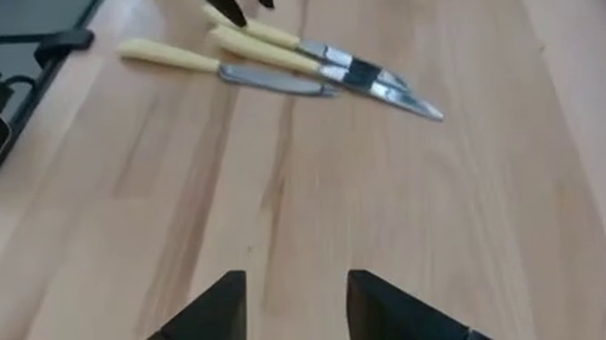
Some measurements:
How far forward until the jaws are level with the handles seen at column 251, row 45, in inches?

13.4

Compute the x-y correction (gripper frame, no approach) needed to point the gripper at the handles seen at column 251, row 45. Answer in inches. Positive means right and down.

(-0.3, -1.5)

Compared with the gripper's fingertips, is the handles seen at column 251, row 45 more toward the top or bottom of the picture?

top

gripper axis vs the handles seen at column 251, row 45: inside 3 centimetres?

no

